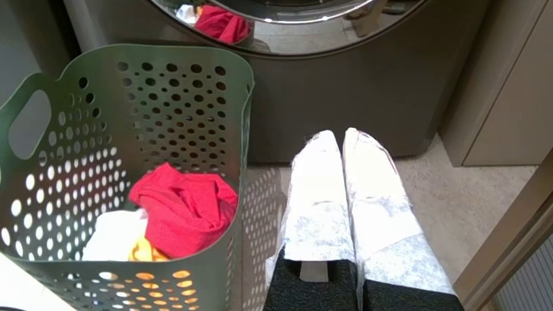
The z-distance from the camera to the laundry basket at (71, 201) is 26.1 inches.
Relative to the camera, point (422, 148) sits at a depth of 37.2 inches.
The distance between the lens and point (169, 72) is 28.9 inches.
